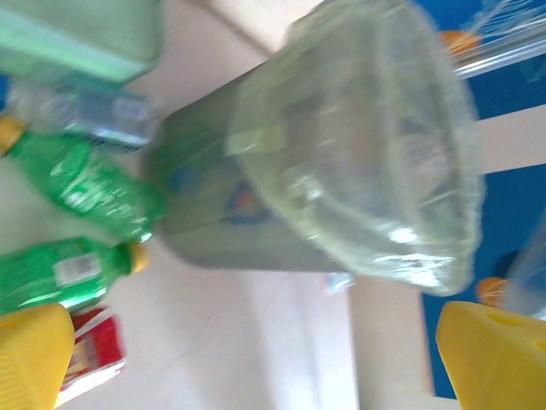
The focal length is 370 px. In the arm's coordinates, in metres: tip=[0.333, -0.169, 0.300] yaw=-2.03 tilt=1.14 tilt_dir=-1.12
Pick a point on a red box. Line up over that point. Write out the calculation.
Red box: at (94, 349)
Going straight down, the gripper lands: left of the image
Error right in the image ~ 0.088 m
Error up in the image ~ -0.020 m
Image right, in the arm's axes = (cos(yaw), sin(yaw)) = (cos(-2.03), sin(-2.03)) = (-0.443, -0.896)
Image up, in the arm's axes = (-sin(yaw), cos(yaw)) = (0.896, -0.443)
Move = error right * image right + error up * image up = 0.088 * (-0.443, -0.896) + (-0.020) * (0.896, -0.443) = (-0.057, -0.070) m
Target = tip + move = (0.333, -0.169) + (-0.057, -0.070) = (0.276, -0.239) m
Distance to move = sqrt((-0.057)**2 + (-0.070)**2) = 0.090 m
Lined up already (within 0.02 m)? 0.090 >= 0.02, so no
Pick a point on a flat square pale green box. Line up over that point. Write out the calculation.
Flat square pale green box: at (52, 9)
Going straight down, the gripper lands: left of the image
Error right in the image ~ -0.005 m (as if seen from straight overhead; perspective puts the point's pixel right of the landing spot)
Error up in the image ~ 0.220 m
Image right, in the arm's axes = (cos(yaw), sin(yaw)) = (cos(-2.03), sin(-2.03)) = (-0.443, -0.896)
Image up, in the arm's axes = (-sin(yaw), cos(yaw)) = (0.896, -0.443)
Move = error right * image right + error up * image up = -0.005 * (-0.443, -0.896) + 0.220 * (0.896, -0.443) = (0.199, -0.093) m
Target = tip + move = (0.333, -0.169) + (0.199, -0.093) = (0.532, -0.262) m
Distance to move = sqrt(0.199**2 + (-0.093)**2) = 0.220 m
Lined up already (within 0.02 m)? 0.220 >= 0.02, so no
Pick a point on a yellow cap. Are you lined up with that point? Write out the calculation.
Yellow cap: at (6, 134)
Going straight down, the gripper lands: left of the image
Error right in the image ~ 0.000 m
Error up in the image ~ 0.134 m
Image right, in the arm's axes = (cos(yaw), sin(yaw)) = (cos(-2.03), sin(-2.03)) = (-0.443, -0.896)
Image up, in the arm's axes = (-sin(yaw), cos(yaw)) = (0.896, -0.443)
Move = error right * image right + error up * image up = 0.000 * (-0.443, -0.896) + 0.134 * (0.896, -0.443) = (0.120, -0.059) m
Target = tip + move = (0.333, -0.169) + (0.120, -0.059) = (0.453, -0.228) m
Distance to move = sqrt(0.120**2 + (-0.059)**2) = 0.134 m
Lined up (within 0.02 m)? 0.134 >= 0.02, so no
